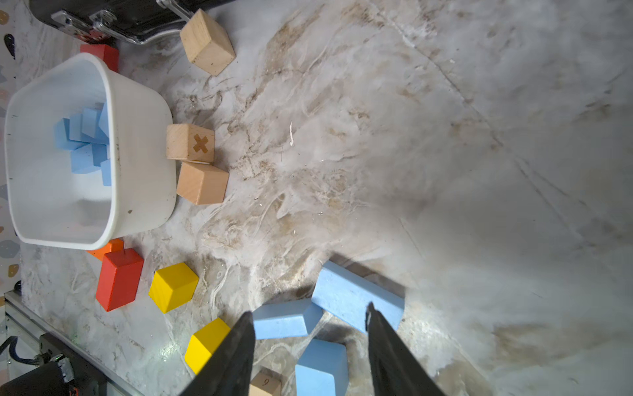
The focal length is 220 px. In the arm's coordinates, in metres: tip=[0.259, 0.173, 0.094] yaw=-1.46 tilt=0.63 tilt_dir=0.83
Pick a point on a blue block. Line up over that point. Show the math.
Blue block: at (344, 293)
Spot straight below the gripper: (357, 270)
Error right in the picture: about -0.007 m
Error up in the picture: about -0.013 m
Picture right, in the arm's axes = (cos(yaw), sin(yaw)) = (cos(-1.46), sin(-1.46)) = (0.111, -0.994)
Picture up, in the arm's axes = (-sin(yaw), cos(yaw)) = (0.994, 0.111)
Move = error right * picture right + error up * picture up = -0.007 * (0.111, -0.994) + (-0.013) * (0.994, 0.111) = (-0.014, 0.006) m
Target = tip + move = (0.259, 0.173) + (-0.014, 0.006) = (0.245, 0.179) m
Length of the move = sqrt((-0.014)^2 + 0.006^2) = 0.015 m
Lined up to begin with (within 0.02 m)? 0.015 < 0.02, so yes
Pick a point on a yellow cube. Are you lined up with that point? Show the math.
Yellow cube: at (174, 282)
Spot straight below the gripper: (357, 270)
Error right in the picture: about -0.175 m
Error up in the picture: about -0.031 m
Picture right, in the arm's axes = (cos(yaw), sin(yaw)) = (cos(-1.46), sin(-1.46)) = (0.111, -0.994)
Picture up, in the arm's axes = (-sin(yaw), cos(yaw)) = (0.994, 0.111)
Move = error right * picture right + error up * picture up = -0.175 * (0.111, -0.994) + (-0.031) * (0.994, 0.111) = (-0.050, 0.171) m
Target = tip + move = (0.259, 0.173) + (-0.050, 0.171) = (0.209, 0.344) m
Length of the move = sqrt((-0.050)^2 + 0.171^2) = 0.178 m
Lined up (within 0.02 m)? 0.178 >= 0.02, so no
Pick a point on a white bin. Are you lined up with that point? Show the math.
White bin: at (67, 212)
Spot straight below the gripper: (357, 270)
Error right in the picture: about -0.416 m
Error up in the picture: about 0.024 m
Picture right, in the arm's axes = (cos(yaw), sin(yaw)) = (cos(-1.46), sin(-1.46)) = (0.111, -0.994)
Picture up, in the arm's axes = (-sin(yaw), cos(yaw)) = (0.994, 0.111)
Move = error right * picture right + error up * picture up = -0.416 * (0.111, -0.994) + 0.024 * (0.994, 0.111) = (-0.022, 0.416) m
Target = tip + move = (0.259, 0.173) + (-0.022, 0.416) = (0.237, 0.589) m
Length of the move = sqrt((-0.022)^2 + 0.416^2) = 0.417 m
Lined up (within 0.02 m)? 0.417 >= 0.02, so no
